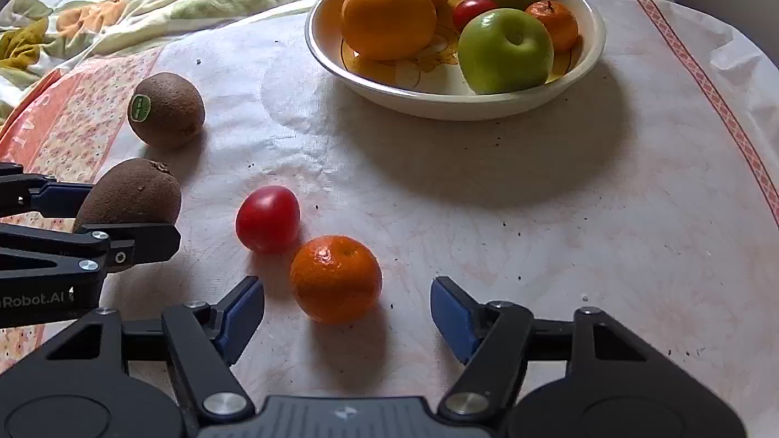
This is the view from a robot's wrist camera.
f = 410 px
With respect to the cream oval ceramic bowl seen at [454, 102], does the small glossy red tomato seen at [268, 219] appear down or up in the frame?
Down

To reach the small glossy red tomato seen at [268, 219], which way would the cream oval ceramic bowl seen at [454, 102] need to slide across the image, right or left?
Left

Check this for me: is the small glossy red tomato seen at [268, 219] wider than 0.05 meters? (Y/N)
N

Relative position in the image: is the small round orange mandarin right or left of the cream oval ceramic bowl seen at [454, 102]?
Left

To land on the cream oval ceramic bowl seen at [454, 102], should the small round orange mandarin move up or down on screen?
Up

